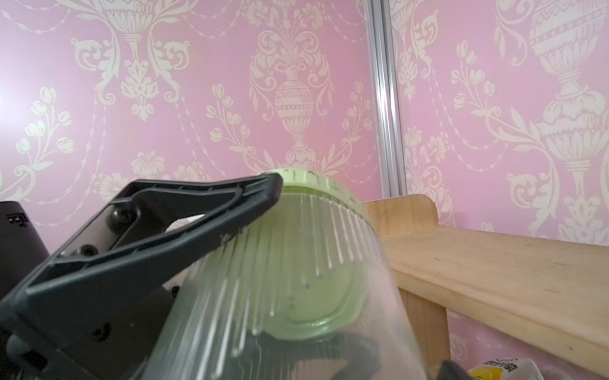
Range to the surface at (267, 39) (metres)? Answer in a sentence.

Looking through the camera, the surface at (267, 39) is about 0.616 m away.

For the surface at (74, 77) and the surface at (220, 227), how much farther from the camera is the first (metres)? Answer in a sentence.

The surface at (74, 77) is more remote from the camera than the surface at (220, 227) by 0.383 m.

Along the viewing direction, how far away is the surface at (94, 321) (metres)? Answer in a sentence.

The estimated depth of the surface at (94, 321) from the camera is 0.104 m.

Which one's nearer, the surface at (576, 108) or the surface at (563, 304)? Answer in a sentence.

Checking the surface at (576, 108) against the surface at (563, 304), the one with less depth is the surface at (563, 304).

